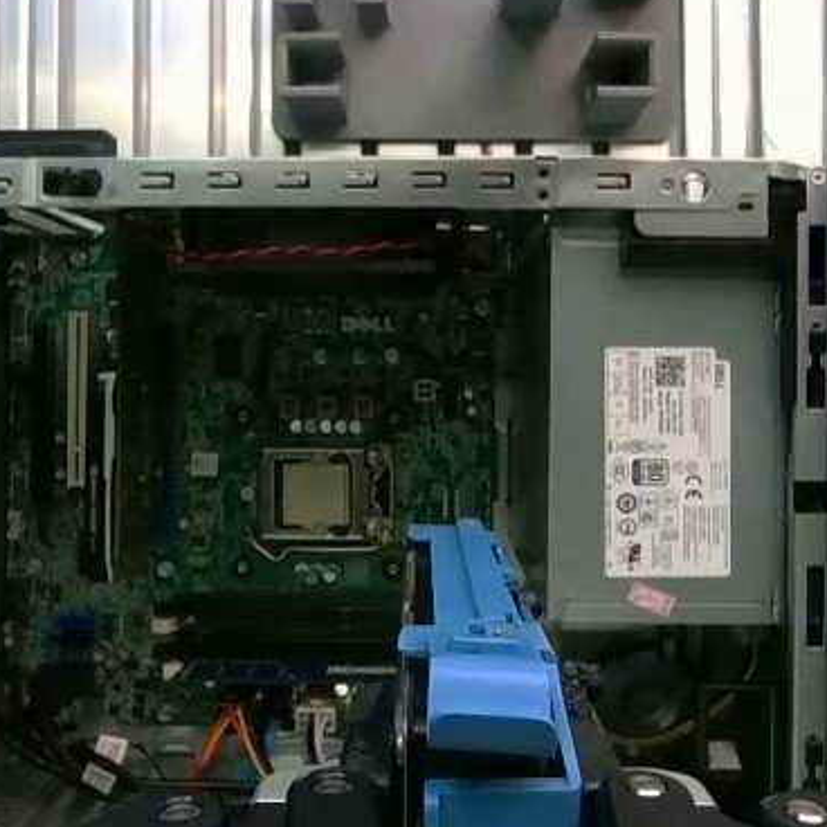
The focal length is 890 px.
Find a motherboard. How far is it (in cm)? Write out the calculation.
Pixel: (234, 430)
Edge pixels: (9, 477), (495, 483)
Span in the image = √((495 − 9)² + (483 − 477)²) = 486 px
Real span ≈ 24.3 cm
Depth = focal length × real span / span in the image = 890 × 24.3 / 486 = 44.5 cm
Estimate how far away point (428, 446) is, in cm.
44.2
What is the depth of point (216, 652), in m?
0.432
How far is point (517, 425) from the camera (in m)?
0.424
